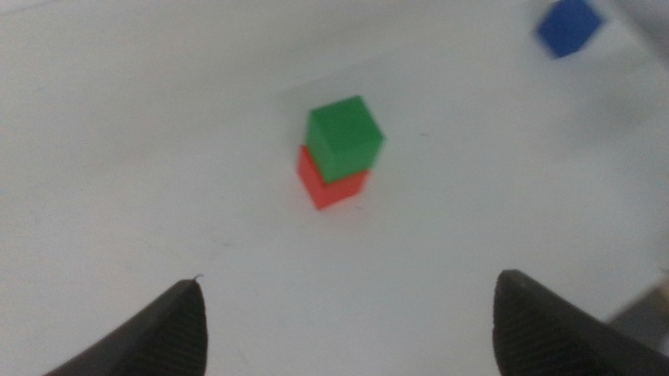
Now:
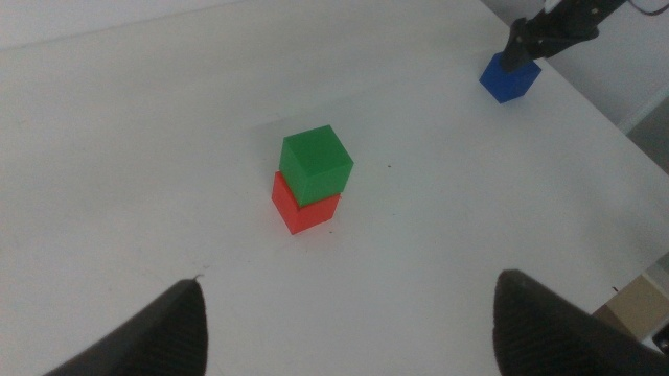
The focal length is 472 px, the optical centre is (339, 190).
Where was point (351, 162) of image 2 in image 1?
[381, 136]
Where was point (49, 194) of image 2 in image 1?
[67, 166]
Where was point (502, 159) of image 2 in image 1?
[553, 125]
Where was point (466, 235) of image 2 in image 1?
[508, 212]
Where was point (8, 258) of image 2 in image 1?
[28, 233]
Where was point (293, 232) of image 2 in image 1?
[318, 208]
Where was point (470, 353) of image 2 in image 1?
hidden
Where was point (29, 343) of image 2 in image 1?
[51, 322]
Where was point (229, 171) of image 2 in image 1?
[252, 140]
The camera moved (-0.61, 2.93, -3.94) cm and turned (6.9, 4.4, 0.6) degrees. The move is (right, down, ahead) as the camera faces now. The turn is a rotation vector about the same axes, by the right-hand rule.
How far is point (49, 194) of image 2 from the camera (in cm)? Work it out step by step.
Same point in image 1: (67, 166)
Lens distortion: small
With the camera's turn undone = (67, 166) rotated by (-6.9, -4.4, -0.6) degrees = (16, 226)
Disparity in x = 16 − 49 = -33 px
Pixels from centre = 16 − 339 = -323 px
Depth = (focal length × move right − pixels from centre × move ahead) ÷ disparity = (472 × (-0.61) − (-323) × (-3.94)) ÷ (-33) = (-287.92 − 1272.62) ÷ (-33) = -1560.54 ÷ (-33) = 47.3 cm
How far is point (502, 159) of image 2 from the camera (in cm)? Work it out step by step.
Same point in image 1: (553, 125)
Lens distortion: small
With the camera's turn undone = (553, 125) rotated by (-6.9, -4.4, -0.6) degrees = (509, 181)
Disparity in y = 181 − 159 = 22 px
Pixels from centre = 181 − 190 = -9 px
Depth = (focal length × move down − pixels from centre × move ahead) ÷ disparity = (472 × 2.93 − (-9) × (-3.94)) ÷ 22 = (1382.96 − 35.46) ÷ 22 = 1347.5 ÷ 22 = 61.2 cm
